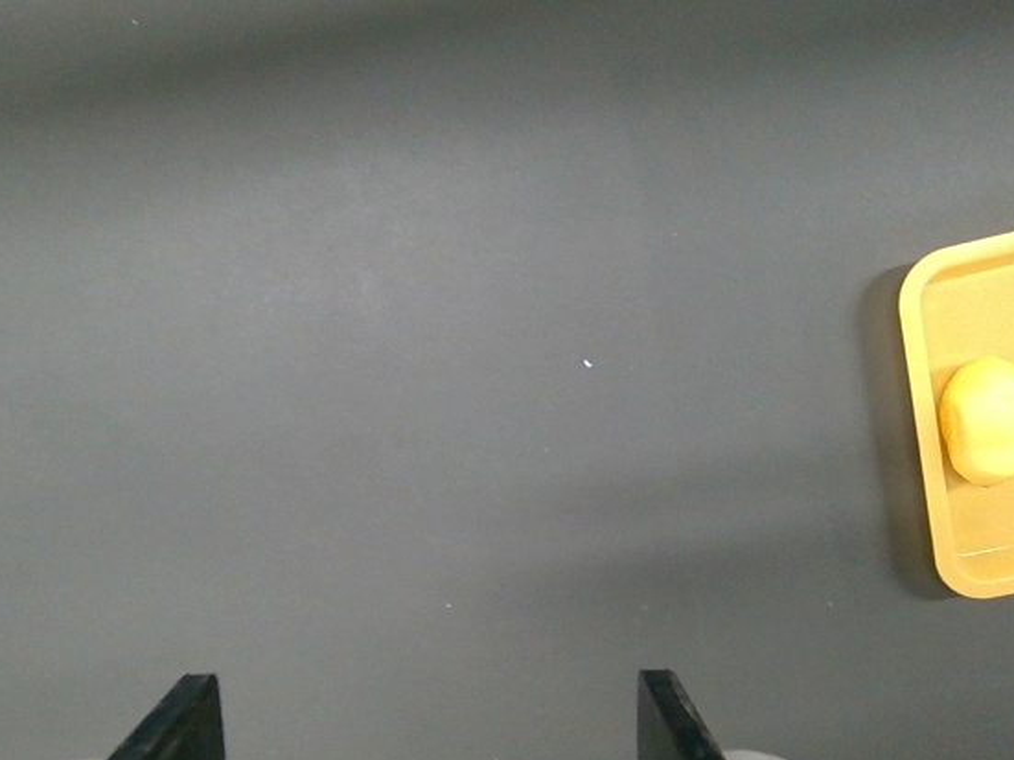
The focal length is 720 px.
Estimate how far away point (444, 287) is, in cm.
54.8
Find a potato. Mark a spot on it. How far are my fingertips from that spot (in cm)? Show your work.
Where the fingertips would meet: pixel (432, 719), depth ≈ 16.4 cm
Potato: pixel (992, 422), depth ≈ 49.0 cm
Forward = object depth - fingertip depth = 49.0 - 16.4 = 32.6 cm
Right of the fingertips ≈ 36.8 cm
Down from the fingertips ≈ -8.1 cm
Total distance = √(forward² + right² + down²) = √(32.6² + 36.8² + (-8.1)²) = 49.8 cm
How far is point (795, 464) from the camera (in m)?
0.55
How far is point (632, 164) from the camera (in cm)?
52.6
